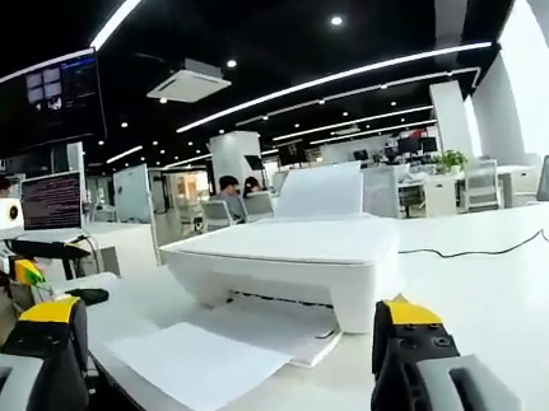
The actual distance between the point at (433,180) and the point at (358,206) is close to 2.83 meters.
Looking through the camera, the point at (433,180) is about 2.82 meters away.
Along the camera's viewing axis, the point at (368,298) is 0.31 meters out.
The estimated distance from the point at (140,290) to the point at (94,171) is 5.51 meters.
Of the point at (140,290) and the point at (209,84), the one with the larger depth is the point at (209,84).
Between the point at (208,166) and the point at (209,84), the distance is 1.71 meters.
